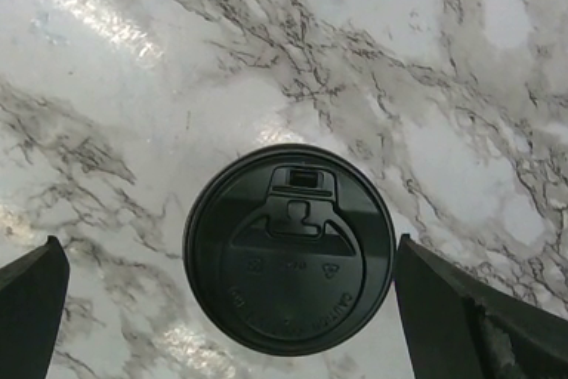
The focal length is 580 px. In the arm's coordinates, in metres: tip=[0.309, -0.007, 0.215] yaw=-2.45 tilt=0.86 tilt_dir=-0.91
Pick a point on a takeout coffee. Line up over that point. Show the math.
Takeout coffee: pixel (289, 249)
Spot straight below the gripper: (229, 228)
Gap right in the image ≈ 0.024 m
Gap up in the image ≈ -0.009 m
Image right, in the arm's axes = (cos(yaw), sin(yaw)) = (cos(-2.45), sin(-2.45)) = (-0.770, -0.638)
Image up, in the arm's axes = (-sin(yaw), cos(yaw)) = (0.638, -0.770)
Move = gap right × image right + gap up × image up = 0.024 × (-0.770, -0.638) + (-0.009) × (0.638, -0.770) = (-0.024, -0.008) m
New position = tip + move = (0.309, -0.007) + (-0.024, -0.008) = (0.285, -0.015) m
Length of the move = √((-0.024)² + (-0.008)²) = 0.025 m
Lined up before moving (within 0.02 m)? 0.025 ≥ 0.02, so no
